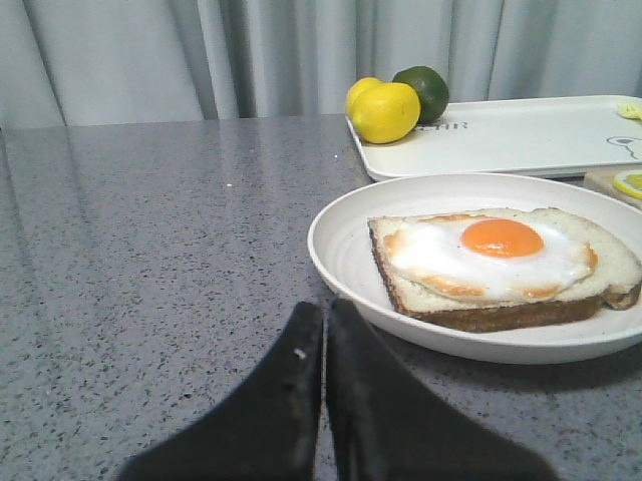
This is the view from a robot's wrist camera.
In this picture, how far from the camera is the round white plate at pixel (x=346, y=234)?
roughly 32.0 centimetres

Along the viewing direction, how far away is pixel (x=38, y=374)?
roughly 22.8 centimetres

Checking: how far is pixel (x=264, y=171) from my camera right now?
roughly 47.8 centimetres

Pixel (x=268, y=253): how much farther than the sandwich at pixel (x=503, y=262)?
roughly 7.4 centimetres

